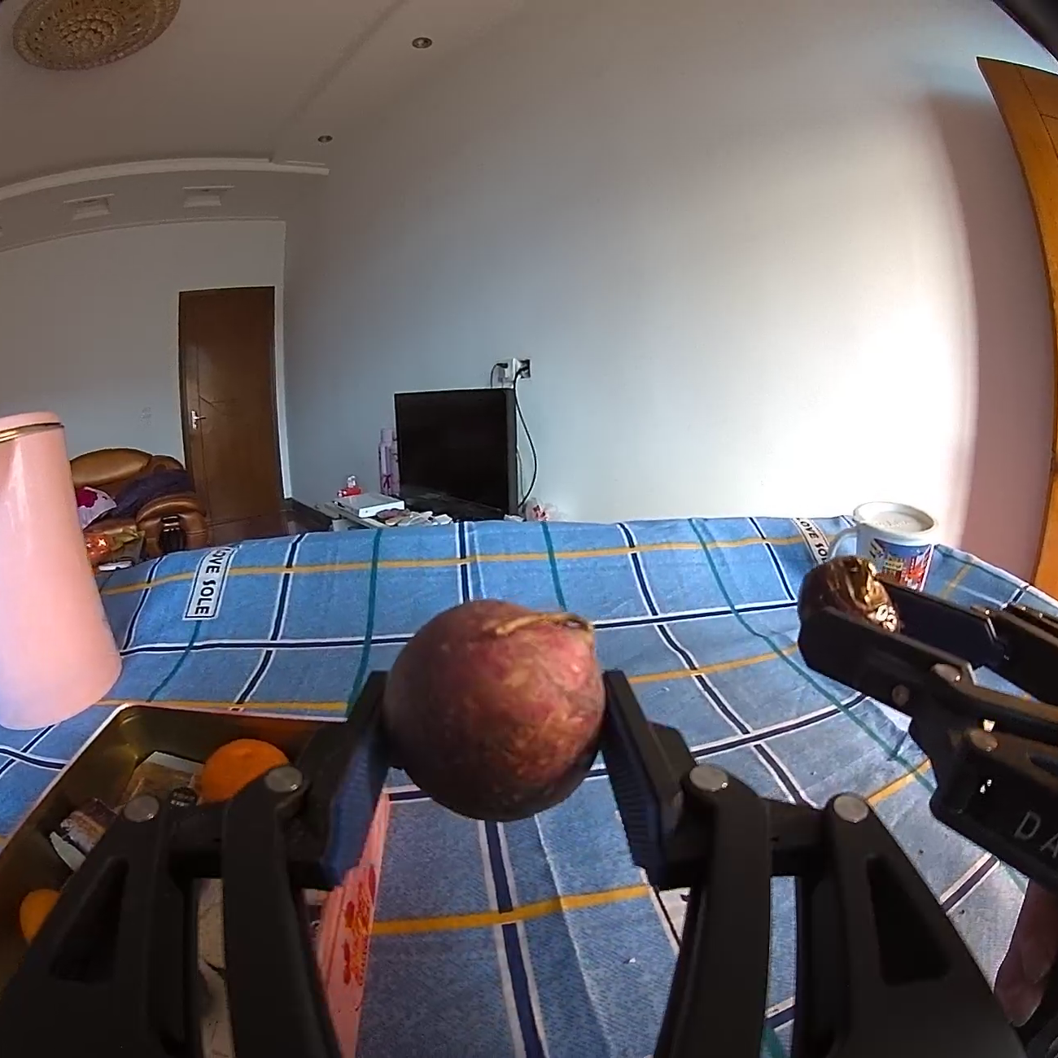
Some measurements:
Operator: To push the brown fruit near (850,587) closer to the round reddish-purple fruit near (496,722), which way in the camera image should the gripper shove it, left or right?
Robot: left
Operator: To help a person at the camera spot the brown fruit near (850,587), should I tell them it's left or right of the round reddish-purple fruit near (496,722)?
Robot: right
